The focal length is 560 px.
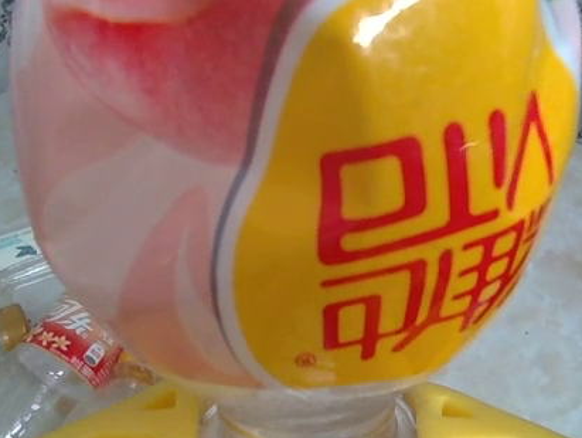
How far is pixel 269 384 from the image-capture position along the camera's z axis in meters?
0.062

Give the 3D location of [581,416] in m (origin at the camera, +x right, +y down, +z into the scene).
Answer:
(0.198, 0.134, 0.375)

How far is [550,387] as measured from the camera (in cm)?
39.0

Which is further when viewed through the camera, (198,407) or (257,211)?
(198,407)

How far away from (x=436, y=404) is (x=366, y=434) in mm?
12

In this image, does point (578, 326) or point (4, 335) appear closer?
point (4, 335)

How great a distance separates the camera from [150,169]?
0.054m

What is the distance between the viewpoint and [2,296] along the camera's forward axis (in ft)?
1.318

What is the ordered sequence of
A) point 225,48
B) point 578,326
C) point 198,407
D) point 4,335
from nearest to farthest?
point 225,48, point 198,407, point 4,335, point 578,326

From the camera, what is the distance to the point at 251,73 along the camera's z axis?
0.048 metres

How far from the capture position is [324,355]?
59mm

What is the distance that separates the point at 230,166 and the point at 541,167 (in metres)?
0.032

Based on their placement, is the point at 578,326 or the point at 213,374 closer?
the point at 213,374

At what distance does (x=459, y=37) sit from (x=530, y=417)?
1.281 feet

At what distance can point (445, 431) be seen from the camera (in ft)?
0.231

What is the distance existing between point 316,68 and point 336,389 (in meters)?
0.035

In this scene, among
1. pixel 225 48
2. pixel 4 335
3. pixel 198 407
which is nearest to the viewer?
pixel 225 48

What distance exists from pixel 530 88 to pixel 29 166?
0.053m

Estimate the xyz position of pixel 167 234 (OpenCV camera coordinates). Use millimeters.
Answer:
(-12, 2, 55)

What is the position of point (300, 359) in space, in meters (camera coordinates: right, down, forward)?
(0.001, 0.015, 0.059)

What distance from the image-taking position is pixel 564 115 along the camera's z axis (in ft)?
0.185

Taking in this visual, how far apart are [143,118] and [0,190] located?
1.785 ft

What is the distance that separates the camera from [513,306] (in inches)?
17.23
